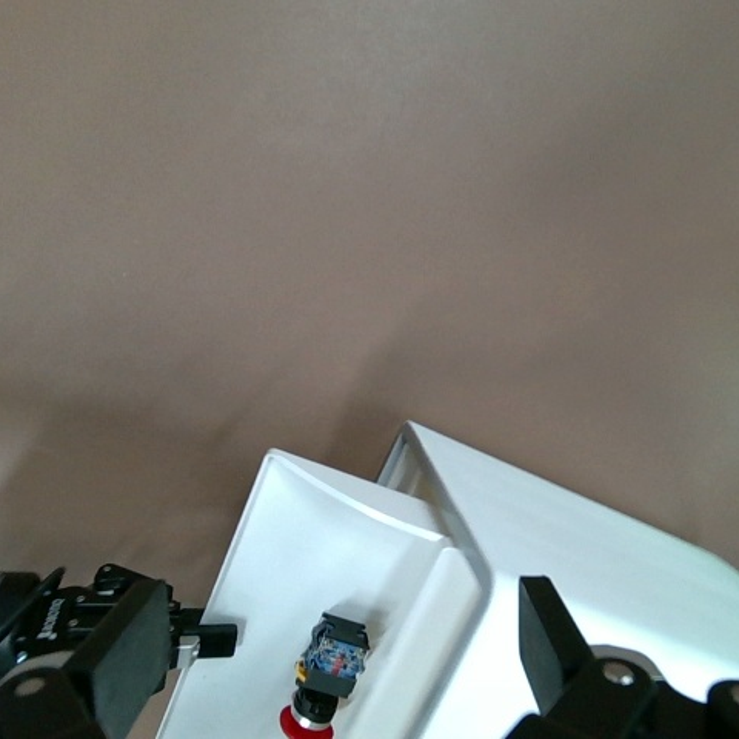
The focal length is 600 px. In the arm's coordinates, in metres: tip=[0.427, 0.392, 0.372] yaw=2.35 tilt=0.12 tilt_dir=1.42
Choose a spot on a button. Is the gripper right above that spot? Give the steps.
Button: pixel (334, 656)
Going straight down, the gripper lands at: (334, 350)
Offset right in the picture ≈ -0.005 m
Offset up in the picture ≈ -0.172 m
Picture right, in the arm's axes = (cos(yaw), sin(yaw)) = (cos(2.35), sin(2.35)) = (-0.703, 0.711)
Picture up, in the arm's axes = (-sin(yaw), cos(yaw)) = (-0.711, -0.703)
Move = offset right × picture right + offset up × picture up = -0.005 × (-0.703, 0.711) + (-0.172) × (-0.711, -0.703) = (0.126, 0.117) m
New position = tip + move = (0.427, 0.392) + (0.126, 0.117) = (0.553, 0.509) m
Length of the move = √(0.126² + 0.117²) = 0.172 m
Lined up (within 0.02 m)? 0.172 ≥ 0.02, so no
